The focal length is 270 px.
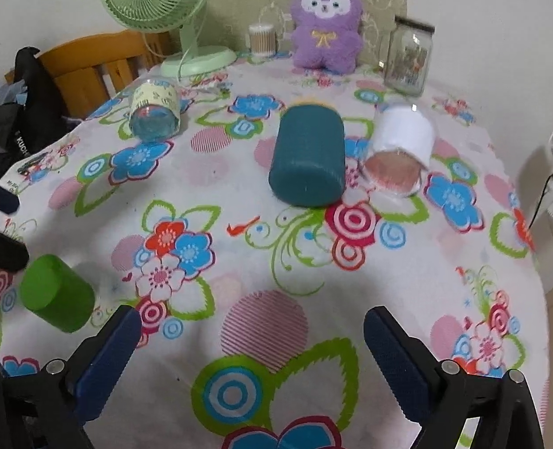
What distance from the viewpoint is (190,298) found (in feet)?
0.620

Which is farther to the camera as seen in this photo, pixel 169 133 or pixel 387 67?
pixel 387 67

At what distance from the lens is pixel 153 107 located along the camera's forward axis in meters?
0.273

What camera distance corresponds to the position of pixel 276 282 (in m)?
0.198

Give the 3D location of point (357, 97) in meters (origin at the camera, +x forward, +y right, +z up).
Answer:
(0.391, 0.132, 0.203)

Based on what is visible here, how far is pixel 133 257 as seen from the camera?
0.210 metres

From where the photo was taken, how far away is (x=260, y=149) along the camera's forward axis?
0.296 m

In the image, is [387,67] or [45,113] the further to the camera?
[45,113]

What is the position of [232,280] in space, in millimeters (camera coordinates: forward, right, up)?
(199, -33, -42)

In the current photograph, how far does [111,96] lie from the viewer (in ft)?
2.405

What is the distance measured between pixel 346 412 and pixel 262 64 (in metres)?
0.567

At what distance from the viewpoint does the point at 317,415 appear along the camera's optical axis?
0.454ft

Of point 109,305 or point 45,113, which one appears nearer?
point 109,305

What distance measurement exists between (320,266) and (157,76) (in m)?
0.531

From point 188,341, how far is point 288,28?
618 millimetres

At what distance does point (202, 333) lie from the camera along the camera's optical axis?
17.3 cm

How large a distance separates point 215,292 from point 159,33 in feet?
2.162

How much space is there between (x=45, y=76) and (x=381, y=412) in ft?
3.887

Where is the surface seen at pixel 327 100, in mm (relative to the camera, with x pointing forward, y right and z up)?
(378, 80, 186)

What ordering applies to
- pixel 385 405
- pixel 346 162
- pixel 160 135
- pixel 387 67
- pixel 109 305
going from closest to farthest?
pixel 385 405
pixel 109 305
pixel 346 162
pixel 160 135
pixel 387 67

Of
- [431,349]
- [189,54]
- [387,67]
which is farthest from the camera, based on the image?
[189,54]

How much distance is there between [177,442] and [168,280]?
0.123 metres

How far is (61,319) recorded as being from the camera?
0.485ft
